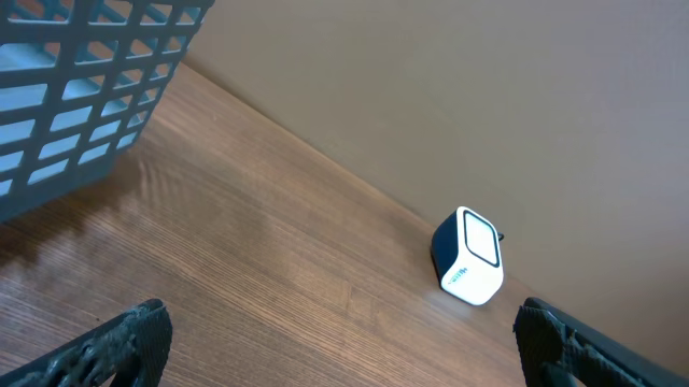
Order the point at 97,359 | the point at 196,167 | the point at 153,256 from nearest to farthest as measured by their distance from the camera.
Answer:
the point at 97,359 → the point at 153,256 → the point at 196,167

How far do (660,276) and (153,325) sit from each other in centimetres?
89.6

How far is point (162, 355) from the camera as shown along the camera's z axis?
9.1 centimetres

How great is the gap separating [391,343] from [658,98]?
54.8 cm

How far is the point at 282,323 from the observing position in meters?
0.30

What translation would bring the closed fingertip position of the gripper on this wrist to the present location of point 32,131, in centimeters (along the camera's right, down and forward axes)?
(-16.1, -6.6, 8.4)

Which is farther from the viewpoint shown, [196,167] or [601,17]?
[601,17]

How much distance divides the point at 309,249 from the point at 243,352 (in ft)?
0.50

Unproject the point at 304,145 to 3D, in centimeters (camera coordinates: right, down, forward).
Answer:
(-7.1, -8.4, 60.5)

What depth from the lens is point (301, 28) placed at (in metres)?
0.54

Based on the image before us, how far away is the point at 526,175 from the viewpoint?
610 millimetres

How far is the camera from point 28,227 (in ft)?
0.78

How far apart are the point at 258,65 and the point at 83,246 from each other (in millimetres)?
408

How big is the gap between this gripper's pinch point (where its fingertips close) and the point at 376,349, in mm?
275

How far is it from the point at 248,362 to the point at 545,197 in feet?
1.90

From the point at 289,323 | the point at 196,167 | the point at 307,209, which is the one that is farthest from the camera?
the point at 307,209

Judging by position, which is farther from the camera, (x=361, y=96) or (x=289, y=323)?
(x=361, y=96)

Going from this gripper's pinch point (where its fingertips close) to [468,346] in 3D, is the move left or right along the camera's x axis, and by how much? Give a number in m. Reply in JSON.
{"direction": "right", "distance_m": 0.156}

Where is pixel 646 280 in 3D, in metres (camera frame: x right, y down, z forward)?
(0.595, 0.170, 0.683)

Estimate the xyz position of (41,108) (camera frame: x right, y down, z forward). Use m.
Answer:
(-0.151, -0.043, 0.172)

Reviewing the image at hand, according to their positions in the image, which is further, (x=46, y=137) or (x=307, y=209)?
(x=307, y=209)

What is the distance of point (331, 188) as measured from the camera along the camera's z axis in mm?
545

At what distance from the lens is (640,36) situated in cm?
49.0

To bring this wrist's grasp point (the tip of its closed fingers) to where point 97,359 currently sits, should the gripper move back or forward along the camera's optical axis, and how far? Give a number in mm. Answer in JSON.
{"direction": "back", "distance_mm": 27}

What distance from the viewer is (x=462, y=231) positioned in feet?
1.70

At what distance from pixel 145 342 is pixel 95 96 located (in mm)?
180

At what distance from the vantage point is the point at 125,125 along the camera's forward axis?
0.26 m
